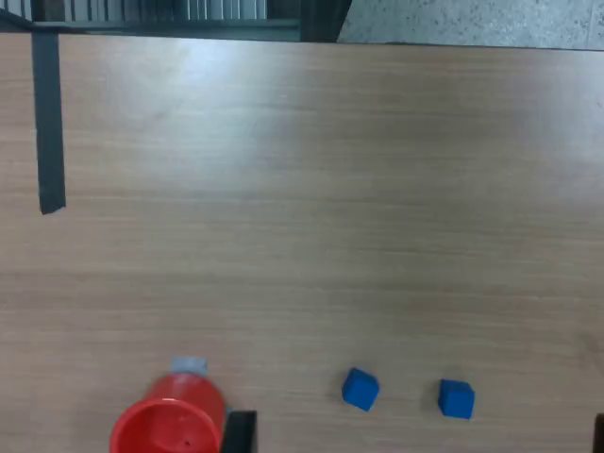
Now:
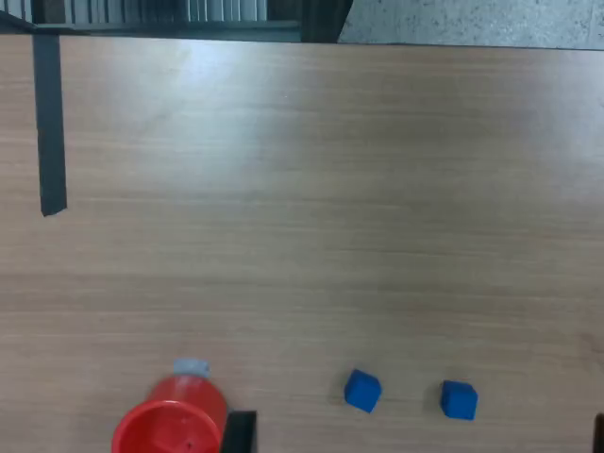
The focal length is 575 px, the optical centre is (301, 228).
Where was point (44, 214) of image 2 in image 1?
[43, 212]
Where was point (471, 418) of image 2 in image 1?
[468, 417]
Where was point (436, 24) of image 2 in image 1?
[436, 23]
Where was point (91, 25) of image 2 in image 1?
[90, 22]
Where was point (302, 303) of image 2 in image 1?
[300, 302]
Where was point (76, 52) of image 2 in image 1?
[75, 51]
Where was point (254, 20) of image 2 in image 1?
[253, 18]
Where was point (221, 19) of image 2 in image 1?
[220, 17]
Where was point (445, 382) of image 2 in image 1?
[443, 381]
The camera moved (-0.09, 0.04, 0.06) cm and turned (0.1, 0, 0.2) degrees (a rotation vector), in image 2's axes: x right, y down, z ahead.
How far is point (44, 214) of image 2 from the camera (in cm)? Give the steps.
Match in image 1: (43, 212)
Lens distortion: small
Corrected for the turn = (43, 212) rotated by (-0.1, 0, -0.2) degrees = (43, 214)
Shift in x = 43 - 44 = -1 px, too small to triangulate
Depth by eye ≈ 52.4 cm
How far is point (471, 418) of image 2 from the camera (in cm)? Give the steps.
Match in image 1: (468, 417)
Lens distortion: small
Corrected for the turn = (468, 417) rotated by (-0.1, 0, -0.2) degrees = (469, 418)
Shift in x = 469 - 471 = -2 px, too small to triangulate
Depth by eye ≈ 52.9 cm
